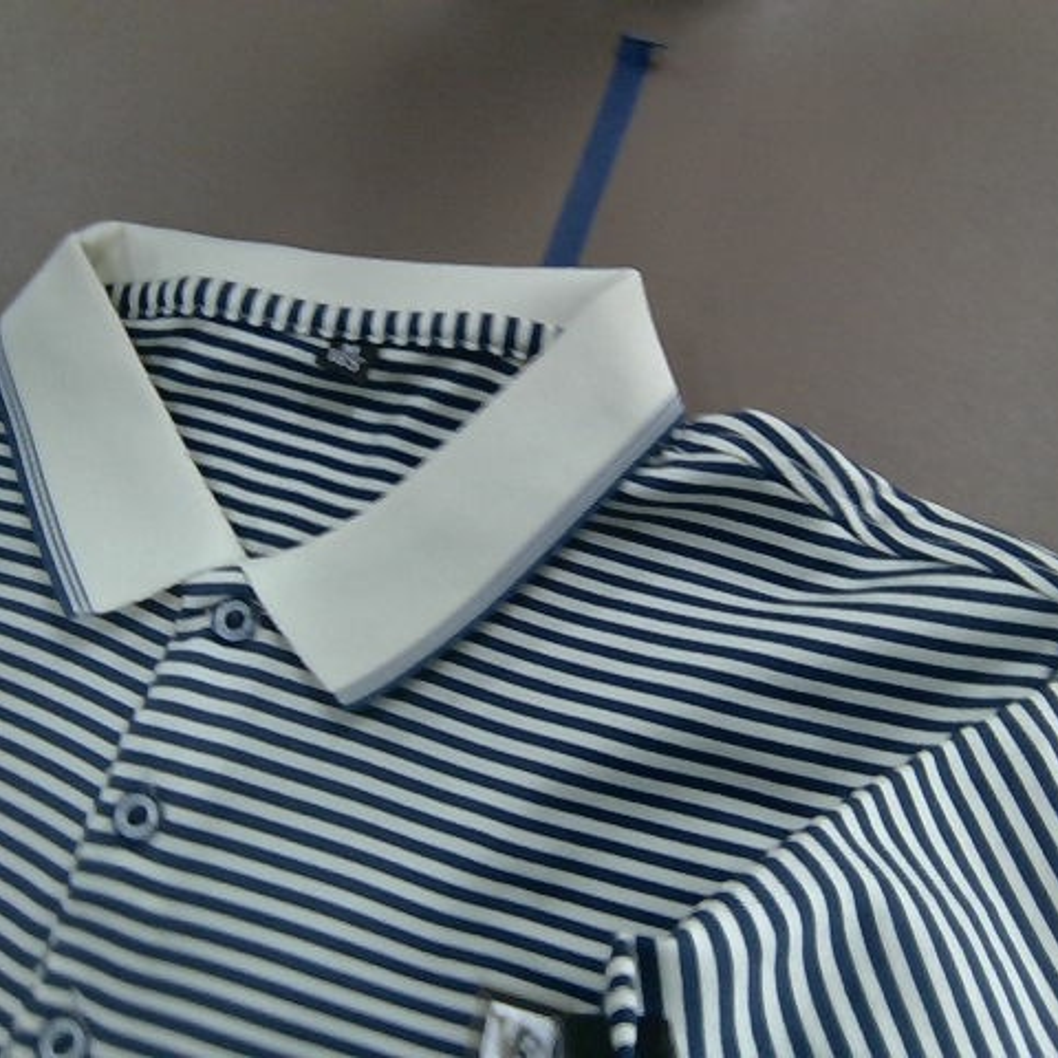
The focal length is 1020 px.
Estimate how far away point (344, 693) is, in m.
0.241
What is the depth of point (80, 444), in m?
0.273
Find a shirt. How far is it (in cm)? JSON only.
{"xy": [329, 673], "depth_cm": 24.4}
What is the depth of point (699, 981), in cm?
18.1
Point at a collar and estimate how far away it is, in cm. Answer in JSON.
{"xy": [373, 596], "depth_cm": 25.2}
